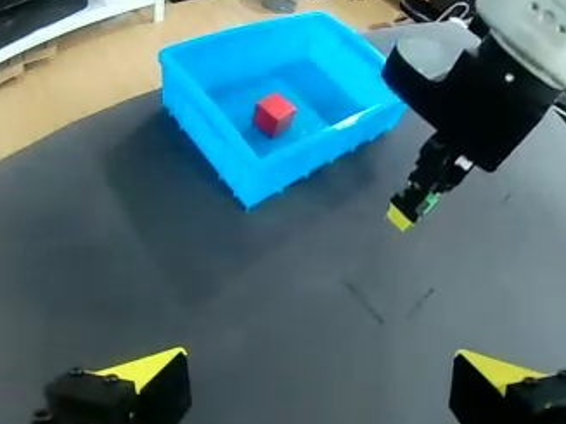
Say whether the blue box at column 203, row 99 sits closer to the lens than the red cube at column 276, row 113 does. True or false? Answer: True.
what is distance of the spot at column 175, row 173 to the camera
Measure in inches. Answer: 12.9 in from the camera.
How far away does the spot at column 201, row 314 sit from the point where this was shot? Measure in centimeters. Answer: 26.8 cm from the camera.
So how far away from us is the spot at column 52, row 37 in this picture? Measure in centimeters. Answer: I'd say 125.1 cm.
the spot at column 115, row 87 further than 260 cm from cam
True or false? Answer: False.
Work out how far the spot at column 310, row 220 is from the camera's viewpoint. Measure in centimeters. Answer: Roughly 33.1 cm from the viewpoint.
